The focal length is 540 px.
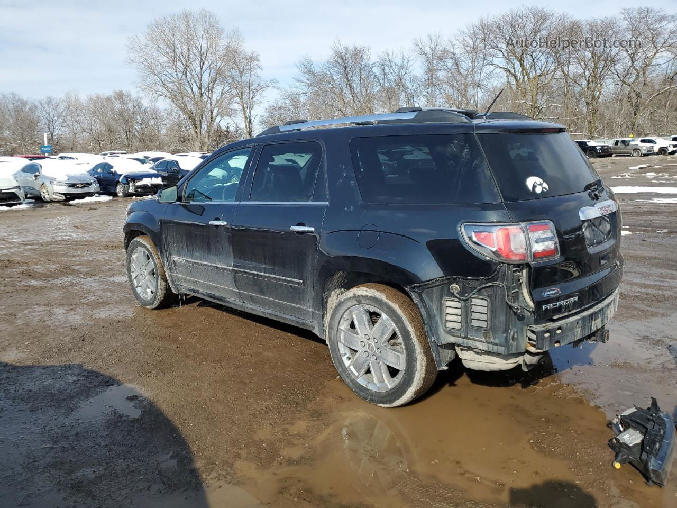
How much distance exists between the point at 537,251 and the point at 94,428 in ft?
9.79

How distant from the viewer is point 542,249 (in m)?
3.05

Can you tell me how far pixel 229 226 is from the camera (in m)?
4.64

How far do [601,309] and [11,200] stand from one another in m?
21.0

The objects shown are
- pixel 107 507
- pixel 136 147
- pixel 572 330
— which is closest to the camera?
pixel 107 507

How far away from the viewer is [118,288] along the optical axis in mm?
7129

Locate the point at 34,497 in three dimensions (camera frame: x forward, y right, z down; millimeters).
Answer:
(2807, -1593, 1272)

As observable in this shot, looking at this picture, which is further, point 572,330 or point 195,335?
point 195,335

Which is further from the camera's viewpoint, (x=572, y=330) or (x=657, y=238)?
(x=657, y=238)

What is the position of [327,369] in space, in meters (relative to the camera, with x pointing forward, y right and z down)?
(4.35, -0.09, 0.93)

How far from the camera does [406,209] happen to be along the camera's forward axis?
3.40 meters

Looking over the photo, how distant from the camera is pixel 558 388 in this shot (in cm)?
391

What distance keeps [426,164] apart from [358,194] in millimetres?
523

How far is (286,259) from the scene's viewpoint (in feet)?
13.6

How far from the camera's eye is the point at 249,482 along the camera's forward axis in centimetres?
291

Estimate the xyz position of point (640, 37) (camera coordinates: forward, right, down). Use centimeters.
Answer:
(5597, 3150, -2255)

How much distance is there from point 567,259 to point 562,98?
203ft

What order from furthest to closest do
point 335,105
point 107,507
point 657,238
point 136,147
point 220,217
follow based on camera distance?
1. point 136,147
2. point 335,105
3. point 657,238
4. point 220,217
5. point 107,507

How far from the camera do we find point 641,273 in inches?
270

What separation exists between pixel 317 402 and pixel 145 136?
7131 cm

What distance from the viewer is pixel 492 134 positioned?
10.8ft

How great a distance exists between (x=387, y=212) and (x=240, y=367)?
1.90 m
